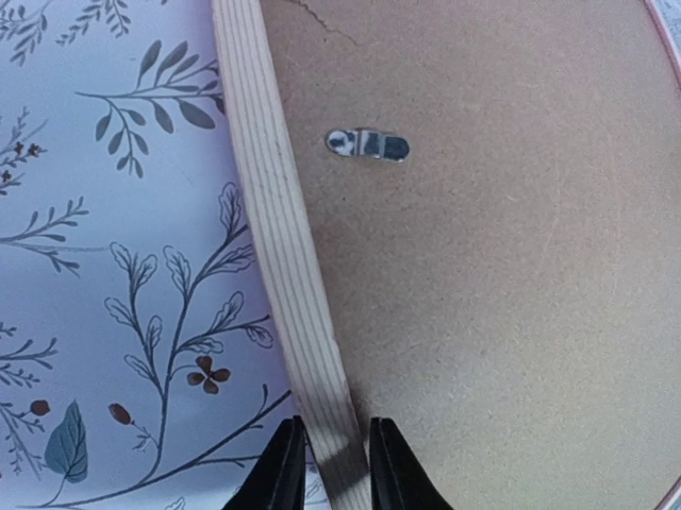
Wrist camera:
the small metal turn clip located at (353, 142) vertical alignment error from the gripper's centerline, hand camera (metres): 0.072 up
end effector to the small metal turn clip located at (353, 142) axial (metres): 0.038
